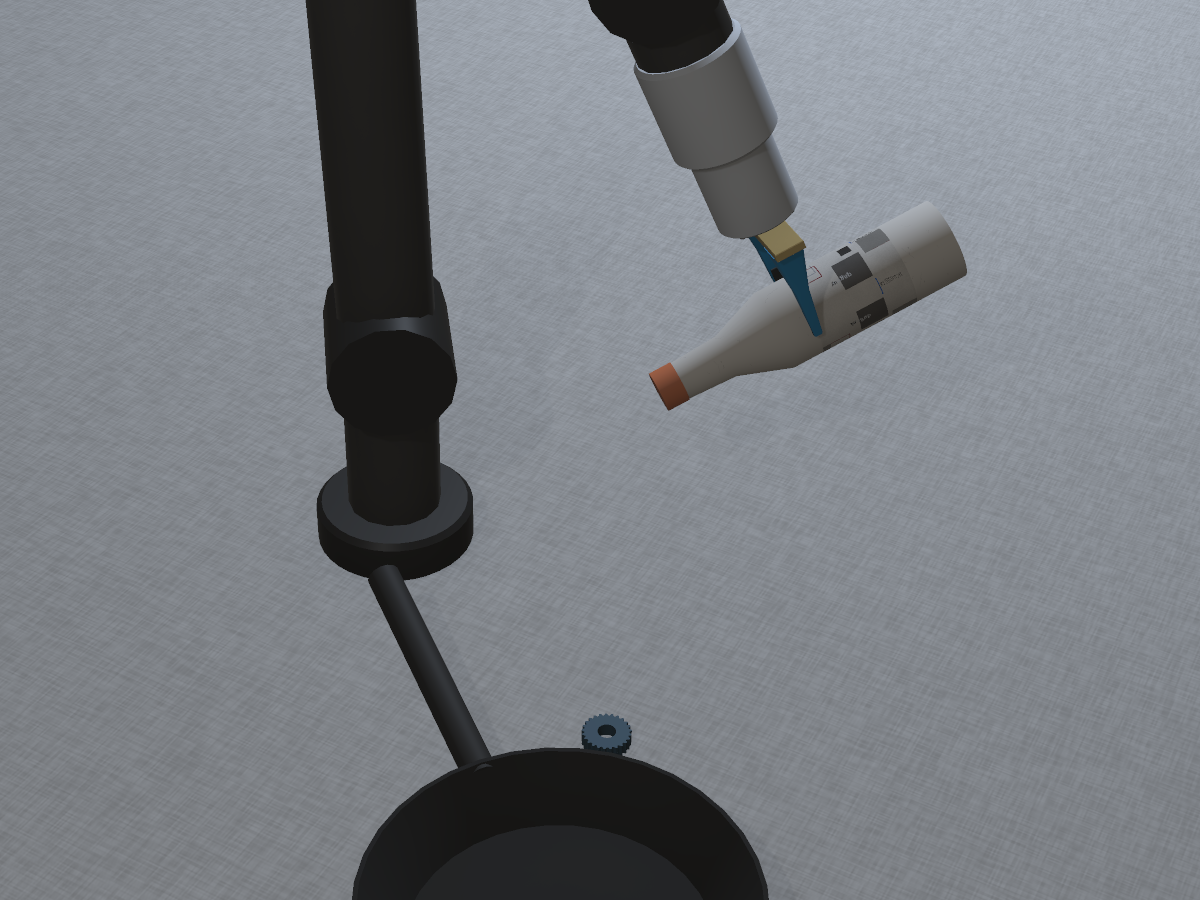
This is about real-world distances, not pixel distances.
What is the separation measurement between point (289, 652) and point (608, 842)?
277 millimetres

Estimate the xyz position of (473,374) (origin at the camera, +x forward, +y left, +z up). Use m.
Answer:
(1.615, 0.105, 0.063)

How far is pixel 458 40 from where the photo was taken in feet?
6.991

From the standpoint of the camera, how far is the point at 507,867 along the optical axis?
46.66 inches

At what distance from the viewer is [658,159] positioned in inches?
75.81

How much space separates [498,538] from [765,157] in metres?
0.356

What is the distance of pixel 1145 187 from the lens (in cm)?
191.0

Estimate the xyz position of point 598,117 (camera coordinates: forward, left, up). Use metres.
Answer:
(1.994, 0.002, 0.341)

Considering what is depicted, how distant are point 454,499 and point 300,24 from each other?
915mm

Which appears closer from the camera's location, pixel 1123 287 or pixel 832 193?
pixel 1123 287

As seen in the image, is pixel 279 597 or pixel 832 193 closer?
pixel 279 597

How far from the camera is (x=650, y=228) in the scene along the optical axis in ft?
5.960

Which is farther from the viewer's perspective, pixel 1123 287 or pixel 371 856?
pixel 1123 287

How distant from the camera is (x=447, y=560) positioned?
140.7 cm

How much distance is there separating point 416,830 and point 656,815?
5.82 inches

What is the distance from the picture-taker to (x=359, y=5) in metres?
1.158

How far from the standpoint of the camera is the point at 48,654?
1.329 m

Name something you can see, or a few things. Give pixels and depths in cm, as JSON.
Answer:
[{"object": "gear", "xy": [607, 728], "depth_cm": 128.1}]
